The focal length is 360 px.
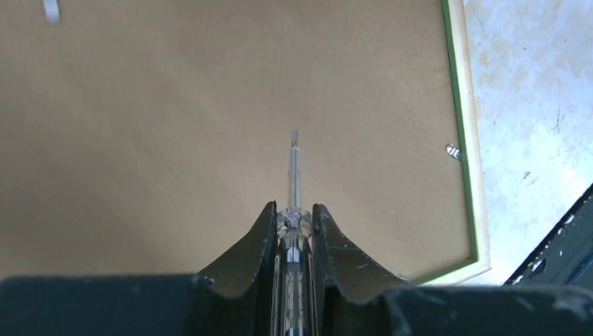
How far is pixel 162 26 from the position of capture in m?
0.253

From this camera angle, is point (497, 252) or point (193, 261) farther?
point (497, 252)

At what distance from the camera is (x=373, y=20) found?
29.6cm

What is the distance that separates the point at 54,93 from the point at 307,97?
180 millimetres

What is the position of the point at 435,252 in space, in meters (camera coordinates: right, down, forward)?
(0.139, 0.085, 0.362)

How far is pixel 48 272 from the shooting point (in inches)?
10.11

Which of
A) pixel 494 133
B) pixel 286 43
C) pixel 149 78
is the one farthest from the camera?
pixel 494 133

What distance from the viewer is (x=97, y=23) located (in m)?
0.244

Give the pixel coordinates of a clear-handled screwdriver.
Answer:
[295,167]

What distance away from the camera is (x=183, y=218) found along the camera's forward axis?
0.281m

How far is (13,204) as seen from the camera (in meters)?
0.250

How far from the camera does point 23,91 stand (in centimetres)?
24.0

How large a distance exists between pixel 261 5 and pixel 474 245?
310 mm

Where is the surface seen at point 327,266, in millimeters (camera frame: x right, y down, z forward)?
(7, 23, 85)

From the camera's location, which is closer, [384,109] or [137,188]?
[137,188]

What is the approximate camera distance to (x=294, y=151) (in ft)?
0.961

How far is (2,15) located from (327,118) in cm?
23.2

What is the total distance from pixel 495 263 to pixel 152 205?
35.0cm
